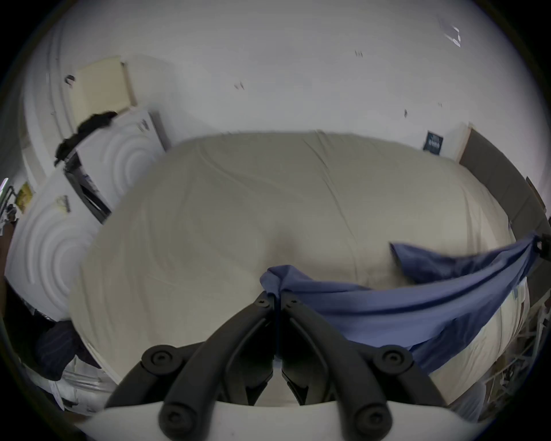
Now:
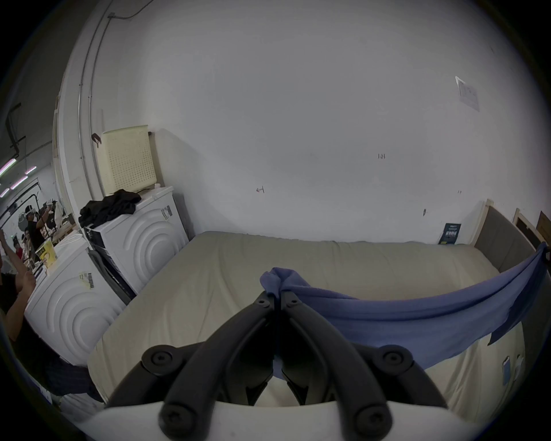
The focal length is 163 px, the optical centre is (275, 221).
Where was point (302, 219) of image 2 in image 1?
[282, 112]
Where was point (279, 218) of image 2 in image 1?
[258, 113]
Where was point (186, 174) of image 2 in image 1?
[161, 89]
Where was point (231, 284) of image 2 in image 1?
[215, 163]
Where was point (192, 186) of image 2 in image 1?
[168, 98]
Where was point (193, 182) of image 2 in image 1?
[168, 94]
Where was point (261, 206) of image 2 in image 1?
[240, 102]
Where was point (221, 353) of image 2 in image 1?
on the gripper
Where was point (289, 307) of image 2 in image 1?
on the gripper
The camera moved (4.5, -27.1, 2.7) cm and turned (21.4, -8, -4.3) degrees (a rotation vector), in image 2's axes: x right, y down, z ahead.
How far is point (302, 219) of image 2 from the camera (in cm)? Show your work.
Same point in image 1: (282, 112)
Lens distortion: too large to triangulate
Depth ≈ 91.9 cm
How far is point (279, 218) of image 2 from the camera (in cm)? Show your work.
Same point in image 1: (258, 113)
Lens distortion: too large to triangulate
Depth ≈ 95.8 cm
